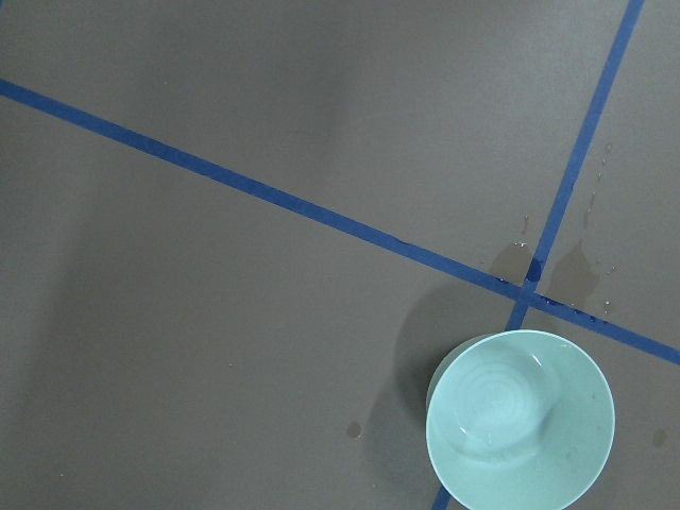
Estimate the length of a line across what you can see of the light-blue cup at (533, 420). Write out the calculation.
Physical size ≈ 11.5 cm
Edge pixels: (427, 420), (614, 420)
Apparent size = 614 − 427 = 187 px
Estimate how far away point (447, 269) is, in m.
0.34
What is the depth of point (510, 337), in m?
0.32
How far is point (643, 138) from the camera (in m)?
0.34
